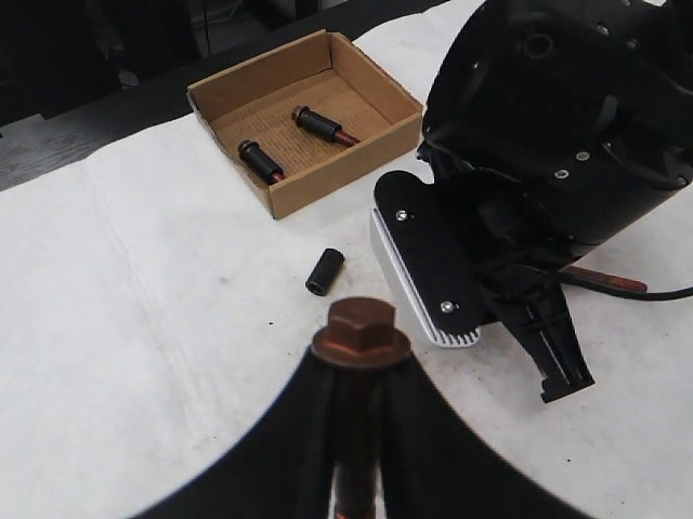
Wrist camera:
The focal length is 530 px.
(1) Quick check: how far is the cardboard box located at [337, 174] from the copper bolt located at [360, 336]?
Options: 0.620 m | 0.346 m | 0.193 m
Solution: 0.346 m
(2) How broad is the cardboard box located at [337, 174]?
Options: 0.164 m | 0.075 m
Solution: 0.164 m
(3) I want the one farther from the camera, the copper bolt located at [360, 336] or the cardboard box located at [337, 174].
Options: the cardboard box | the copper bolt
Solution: the cardboard box
